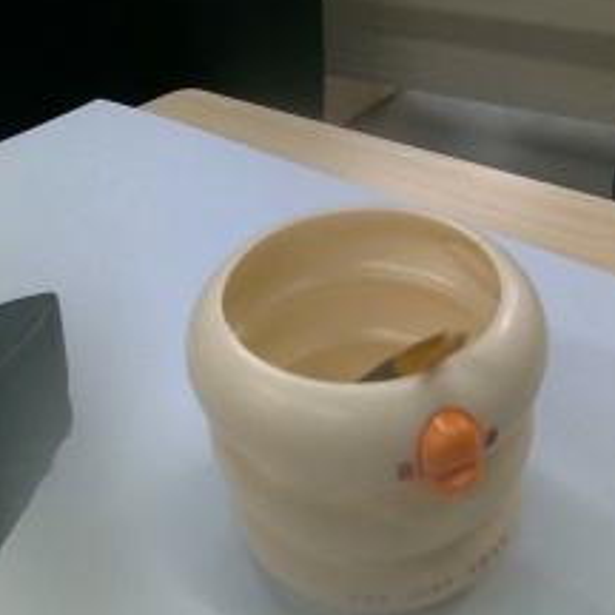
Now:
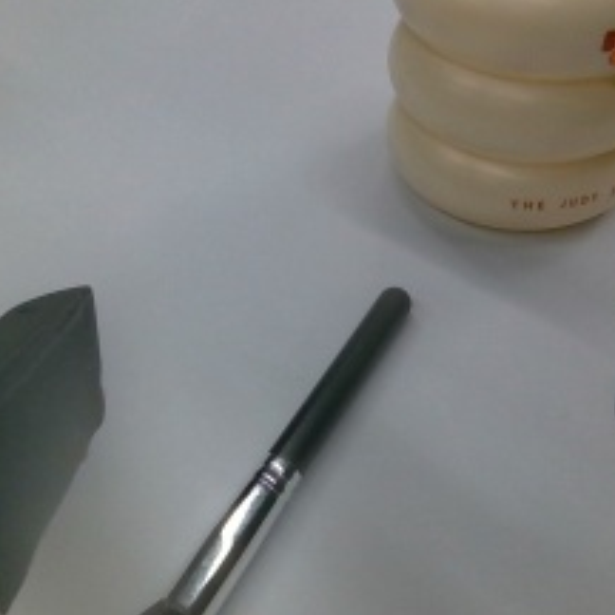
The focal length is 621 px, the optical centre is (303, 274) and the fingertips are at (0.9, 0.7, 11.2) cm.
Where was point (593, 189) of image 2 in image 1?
[445, 576]
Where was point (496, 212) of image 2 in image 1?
[338, 602]
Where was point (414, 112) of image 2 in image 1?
[244, 504]
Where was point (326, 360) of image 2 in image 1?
out of view
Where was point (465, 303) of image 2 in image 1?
out of view
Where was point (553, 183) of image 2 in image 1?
[395, 578]
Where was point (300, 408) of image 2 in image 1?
out of view
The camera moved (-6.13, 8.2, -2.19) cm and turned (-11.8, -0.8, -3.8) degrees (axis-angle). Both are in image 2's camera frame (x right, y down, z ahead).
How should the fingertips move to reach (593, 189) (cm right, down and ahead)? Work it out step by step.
Match in image 1: (445, 576)
Lens distortion: small
With the camera's turn undone = (445, 576) rotated by (11.8, 0.8, 3.8) degrees = (428, 439)
Shift in y = 439 - 189 = 250 px
Pixels from centre = 439 - 274 = 165 px
Depth = (focal length · move down - pixels from centre · move ahead) / shift = (621 · 8.2 - 165 · (-2.19)) / 250 = (5092.2 - (-361.35)) / 250 = 5453.55 / 250 = 21.8 cm
Right of the camera = (x - centre x) · depth / focal length = (593 - 303) · 21.8 / 621 = 10.2 cm
Down from the camera = (y - centre y) · depth / focal length = (189 - 274) · 21.8 / 621 = -3.0 cm
Offset = (right, down, depth) - fingertips = (10.2, -3.0, 21.8) - (0.9, 0.7, 11.2) = (9.3, -3.7, 10.6) cm
Would the fingertips close on that exact spot? no
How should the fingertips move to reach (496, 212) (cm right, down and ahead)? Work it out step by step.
Match in image 1: (338, 602)
Lens distortion: small
With the camera's turn undone = (338, 602) rotated by (11.8, 0.8, 3.8) degrees = (328, 454)
Shift in y = 454 - 212 = 242 px
Pixels from centre = 454 - 274 = 180 px
Depth = (focal length · move down - pixels from centre · move ahead) / shift = (621 · 8.2 - 180 · (-2.19)) / 242 = (5092.2 - (-394.2)) / 242 = 5486.4 / 242 = 22.7 cm
Right of the camera = (x - centre x) · depth / focal length = (496 - 303) · 22.7 / 621 = 7.1 cm
Down from the camera = (y - centre y) · depth / focal length = (212 - 274) · 22.7 / 621 = -2.3 cm
Offset = (right, down, depth) - fingertips = (7.1, -2.3, 22.7) - (0.9, 0.7, 11.2) = (6.2, -3.0, 11.5) cm
Would the fingertips close on that exact spot? no
